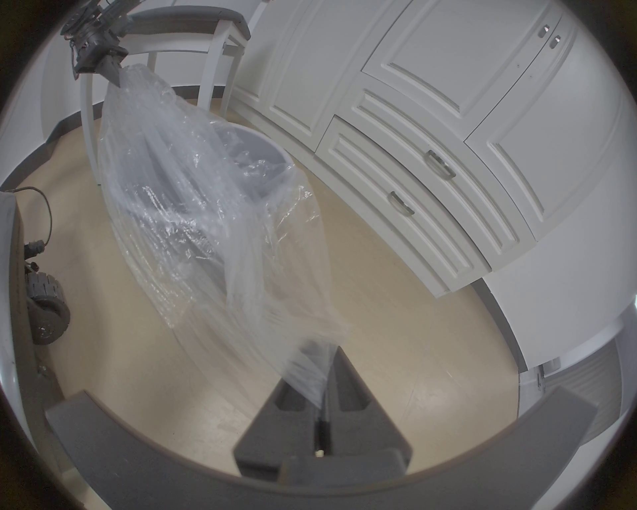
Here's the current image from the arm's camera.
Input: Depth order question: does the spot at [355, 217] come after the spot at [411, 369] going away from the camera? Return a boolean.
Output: true
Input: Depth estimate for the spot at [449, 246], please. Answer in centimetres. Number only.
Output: 51.1
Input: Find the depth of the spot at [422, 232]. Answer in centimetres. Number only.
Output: 55.3
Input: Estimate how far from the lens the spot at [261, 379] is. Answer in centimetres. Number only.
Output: 26.1
